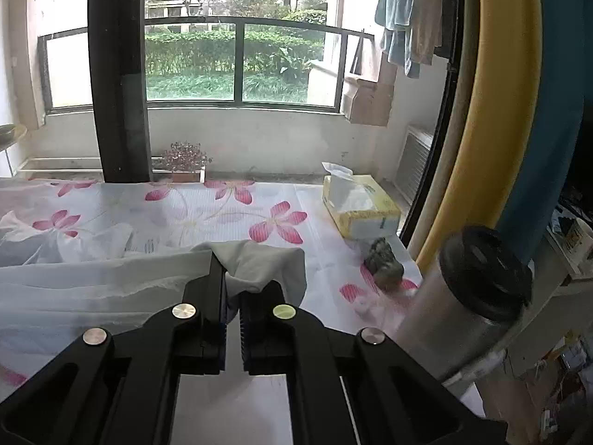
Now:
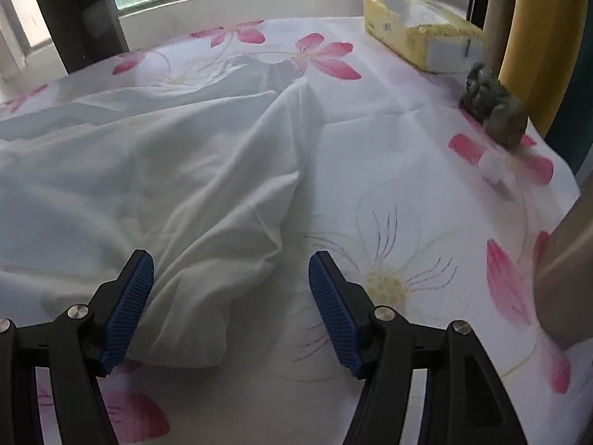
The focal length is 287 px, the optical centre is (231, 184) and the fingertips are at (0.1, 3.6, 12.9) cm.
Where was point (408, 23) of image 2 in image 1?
[341, 209]
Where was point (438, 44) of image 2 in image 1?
[359, 223]
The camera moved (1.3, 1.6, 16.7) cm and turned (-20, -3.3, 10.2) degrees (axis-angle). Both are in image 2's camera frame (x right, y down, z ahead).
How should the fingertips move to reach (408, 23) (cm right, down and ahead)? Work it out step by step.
Same point in image 1: (341, 209)
Lens distortion: too large to triangulate
Depth by eye ≈ 18.3 cm
Right of the camera ≈ 15.3 cm
Down from the camera ≈ -13.9 cm
From the fingertips = (right, down, depth) - fingertips = (15.3, -13.9, 18.3) - (0.1, 3.6, 12.9) = (15.2, -17.5, 5.4) cm
Between the fingers? no
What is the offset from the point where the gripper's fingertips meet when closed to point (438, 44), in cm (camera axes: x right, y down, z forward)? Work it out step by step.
Same point in image 1: (359, 223)
Lens distortion: too large to triangulate
Depth by eye ≈ 17.6 cm
Right of the camera ≈ 17.9 cm
Down from the camera ≈ -12.0 cm
From the fingertips = (right, down, depth) - fingertips = (17.9, -12.0, 17.6) - (0.1, 3.6, 12.9) = (17.8, -15.6, 4.7) cm
Between the fingers? no
